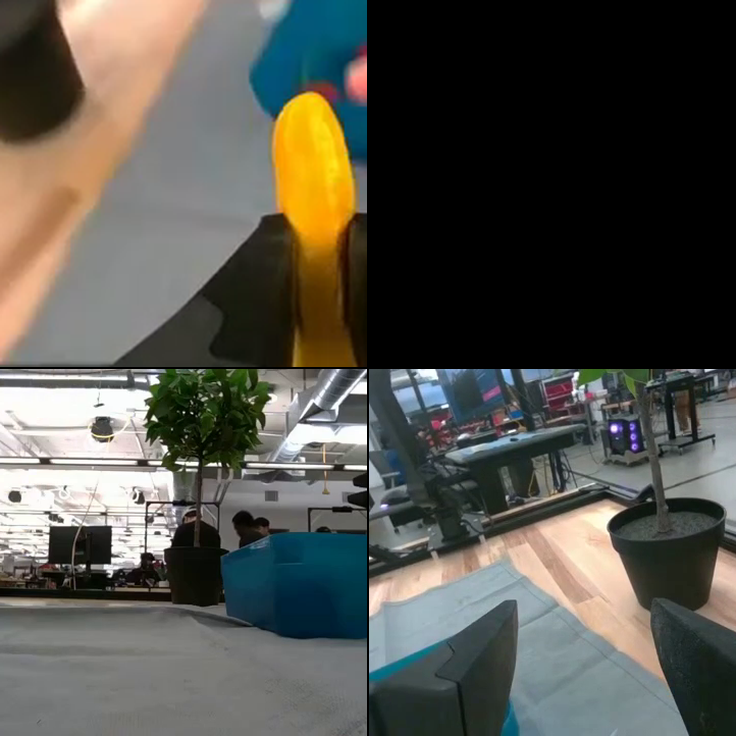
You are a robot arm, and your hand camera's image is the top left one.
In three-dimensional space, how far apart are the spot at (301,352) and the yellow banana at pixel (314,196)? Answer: About 2.6 centimeters.
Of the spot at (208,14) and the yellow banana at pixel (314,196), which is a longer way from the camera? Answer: The spot at (208,14).
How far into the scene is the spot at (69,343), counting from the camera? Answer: About 38.8 centimeters.
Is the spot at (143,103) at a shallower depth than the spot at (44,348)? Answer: No.
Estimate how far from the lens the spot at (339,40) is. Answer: About 43.9 centimeters.
